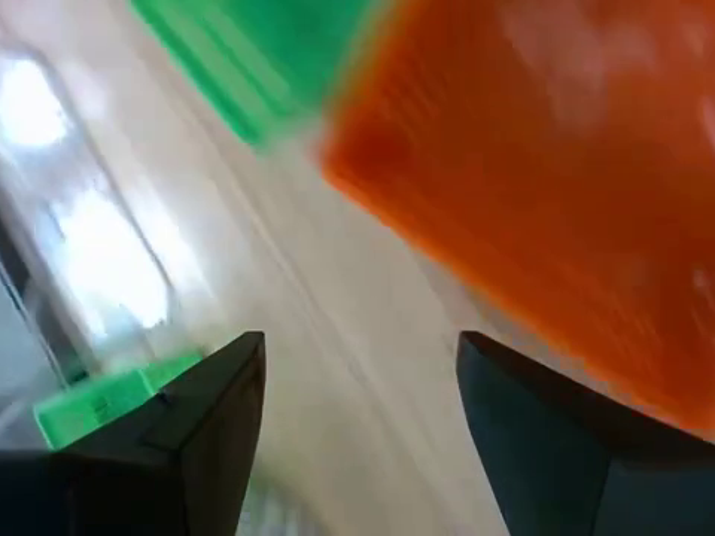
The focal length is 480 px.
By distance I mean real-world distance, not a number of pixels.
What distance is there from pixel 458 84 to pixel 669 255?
121mm

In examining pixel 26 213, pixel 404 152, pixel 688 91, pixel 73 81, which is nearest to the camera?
pixel 688 91

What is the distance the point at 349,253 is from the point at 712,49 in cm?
18.8

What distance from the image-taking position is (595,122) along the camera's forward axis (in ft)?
0.70

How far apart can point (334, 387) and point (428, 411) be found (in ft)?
0.21

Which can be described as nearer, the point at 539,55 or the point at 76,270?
the point at 539,55

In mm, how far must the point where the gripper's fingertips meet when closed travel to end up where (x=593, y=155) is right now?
163

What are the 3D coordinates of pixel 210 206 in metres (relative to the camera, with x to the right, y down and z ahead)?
(-0.102, -0.043, 0.327)

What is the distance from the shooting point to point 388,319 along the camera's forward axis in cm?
29.2

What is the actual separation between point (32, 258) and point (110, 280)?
0.10m

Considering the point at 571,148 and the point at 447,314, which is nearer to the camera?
the point at 571,148

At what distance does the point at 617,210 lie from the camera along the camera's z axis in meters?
0.22

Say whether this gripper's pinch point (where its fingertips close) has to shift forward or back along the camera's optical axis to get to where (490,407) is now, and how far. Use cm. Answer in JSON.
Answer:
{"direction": "back", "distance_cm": 2.0}

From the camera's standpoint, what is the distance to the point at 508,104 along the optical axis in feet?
0.75

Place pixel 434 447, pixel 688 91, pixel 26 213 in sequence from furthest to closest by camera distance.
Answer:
pixel 26 213 → pixel 434 447 → pixel 688 91

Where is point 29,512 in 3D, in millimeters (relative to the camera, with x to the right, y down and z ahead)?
(-24, 18, 33)

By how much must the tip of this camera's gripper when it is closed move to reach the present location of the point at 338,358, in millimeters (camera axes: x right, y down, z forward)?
(-15, 39, 204)

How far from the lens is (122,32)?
32.3 centimetres

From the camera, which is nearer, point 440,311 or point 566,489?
point 566,489

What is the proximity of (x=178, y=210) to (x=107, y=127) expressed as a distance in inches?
3.49

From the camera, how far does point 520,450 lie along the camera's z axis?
0.08 metres

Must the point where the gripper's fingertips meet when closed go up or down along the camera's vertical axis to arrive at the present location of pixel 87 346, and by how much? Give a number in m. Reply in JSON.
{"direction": "down", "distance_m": 0.049}

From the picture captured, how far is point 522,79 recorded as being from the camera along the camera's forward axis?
0.732ft

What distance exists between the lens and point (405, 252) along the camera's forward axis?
27.7 centimetres

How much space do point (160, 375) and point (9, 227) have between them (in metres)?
0.24

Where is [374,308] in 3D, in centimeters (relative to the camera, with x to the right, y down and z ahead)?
(1.0, 2.5, 29.5)

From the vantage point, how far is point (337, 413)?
32.6 centimetres
